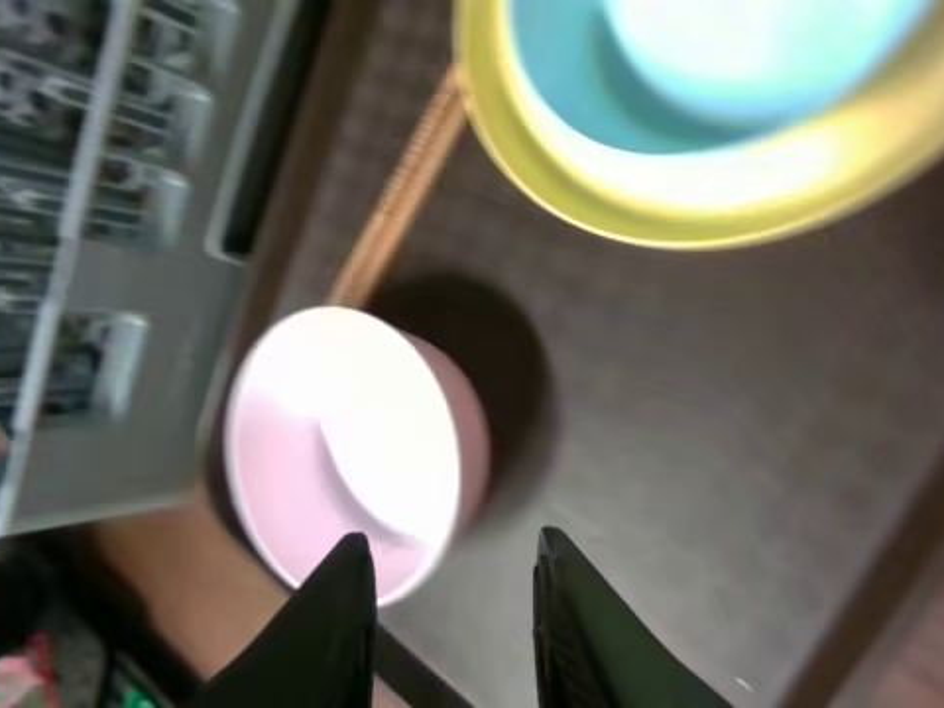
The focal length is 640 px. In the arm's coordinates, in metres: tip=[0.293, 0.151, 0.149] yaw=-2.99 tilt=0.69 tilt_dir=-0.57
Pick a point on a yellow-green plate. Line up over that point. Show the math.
Yellow-green plate: pixel (750, 193)
Where the gripper would land: (674, 452)
Error right in the image ≈ 0.026 m
Error up in the image ≈ 0.089 m
Image right, in the arm's axes = (cos(yaw), sin(yaw)) = (cos(-2.99), sin(-2.99)) = (-0.989, -0.151)
Image up, in the arm's axes = (-sin(yaw), cos(yaw)) = (0.151, -0.989)
Move = error right * image right + error up * image up = 0.026 * (-0.989, -0.151) + 0.089 * (0.151, -0.989) = (-0.012, -0.092) m
Target = tip + move = (0.293, 0.151) + (-0.012, -0.092) = (0.281, 0.059) m
Length of the move = sqrt((-0.012)^2 + (-0.092)^2) = 0.093 m
Already lined up (within 0.02 m)? 0.093 >= 0.02, so no
